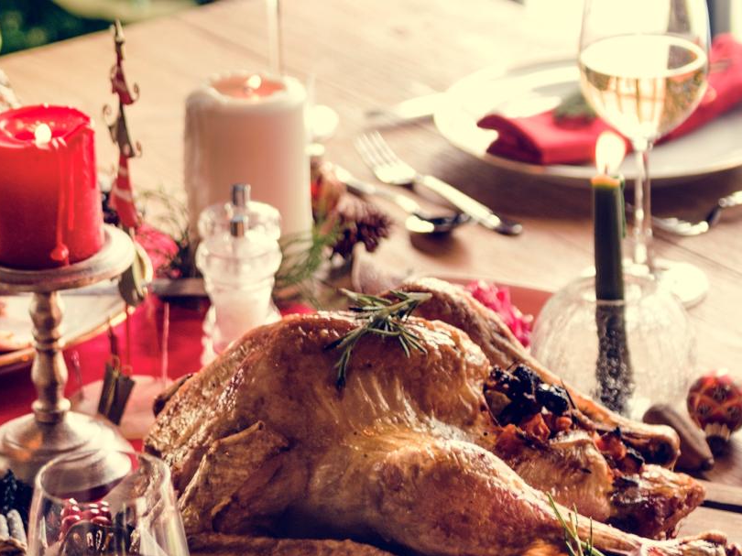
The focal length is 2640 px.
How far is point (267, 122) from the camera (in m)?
1.881
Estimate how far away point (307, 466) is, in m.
1.527
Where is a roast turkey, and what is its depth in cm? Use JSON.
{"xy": [409, 463], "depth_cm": 148.0}
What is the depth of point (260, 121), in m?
1.880
